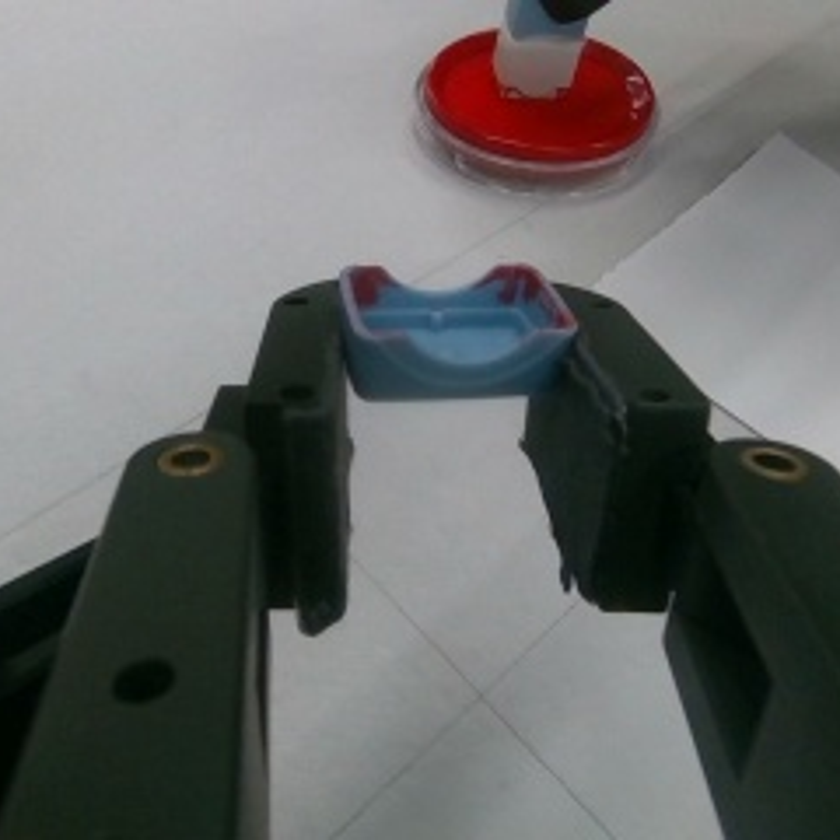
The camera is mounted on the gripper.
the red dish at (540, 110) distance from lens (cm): 24.7
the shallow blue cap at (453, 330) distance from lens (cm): 10.4
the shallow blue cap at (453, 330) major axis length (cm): 3.0
